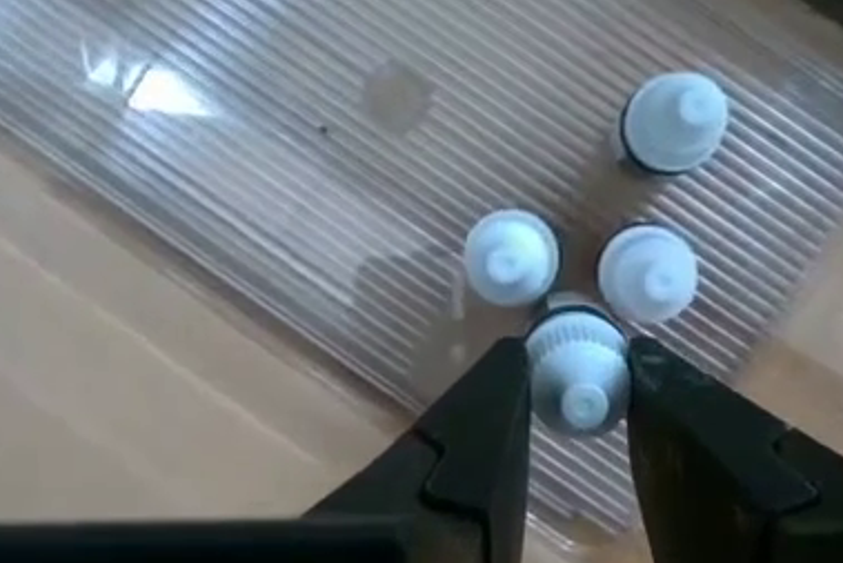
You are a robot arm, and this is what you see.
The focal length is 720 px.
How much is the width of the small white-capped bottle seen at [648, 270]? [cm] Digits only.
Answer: 2
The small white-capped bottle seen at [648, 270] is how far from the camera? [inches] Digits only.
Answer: 6
